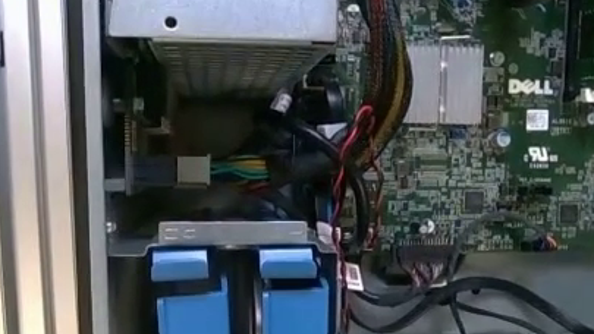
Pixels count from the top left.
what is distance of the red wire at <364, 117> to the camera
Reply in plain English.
Close to 24.8 cm.
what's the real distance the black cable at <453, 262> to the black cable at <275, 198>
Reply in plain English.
It comes to 12.2 cm.
